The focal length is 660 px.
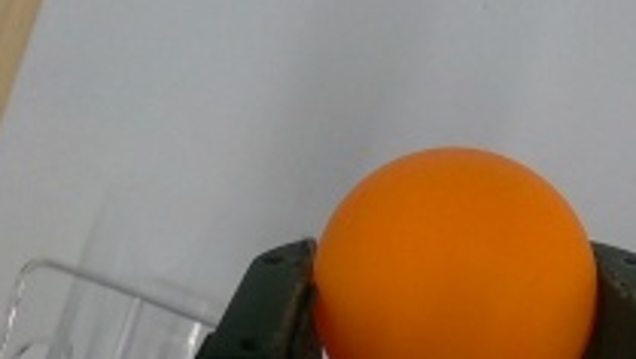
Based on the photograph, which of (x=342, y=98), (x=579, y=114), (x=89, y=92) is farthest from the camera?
(x=89, y=92)

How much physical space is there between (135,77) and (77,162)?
5.6cm

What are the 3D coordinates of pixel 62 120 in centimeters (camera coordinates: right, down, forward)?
(-13.8, -3.1, 38.3)

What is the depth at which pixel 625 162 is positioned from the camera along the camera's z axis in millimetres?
271

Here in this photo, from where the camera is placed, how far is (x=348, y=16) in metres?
0.332

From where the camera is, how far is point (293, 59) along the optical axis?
338mm

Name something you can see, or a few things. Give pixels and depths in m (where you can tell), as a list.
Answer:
- tray (95, 357): 0.345 m
- ball (454, 287)

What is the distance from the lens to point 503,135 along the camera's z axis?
0.292 meters

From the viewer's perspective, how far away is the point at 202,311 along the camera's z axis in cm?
32.7

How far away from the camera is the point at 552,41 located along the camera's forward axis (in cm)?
29.3

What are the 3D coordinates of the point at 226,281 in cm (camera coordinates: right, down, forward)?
(-4.4, 5.0, 32.7)

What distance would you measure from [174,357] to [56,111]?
0.155 meters

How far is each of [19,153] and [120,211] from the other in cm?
7.6

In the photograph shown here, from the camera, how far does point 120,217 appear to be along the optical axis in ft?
1.170

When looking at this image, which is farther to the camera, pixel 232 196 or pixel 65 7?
pixel 65 7

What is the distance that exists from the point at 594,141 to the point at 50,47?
0.297 m

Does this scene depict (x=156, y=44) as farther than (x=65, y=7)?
No

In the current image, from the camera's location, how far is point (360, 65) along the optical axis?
0.324 meters
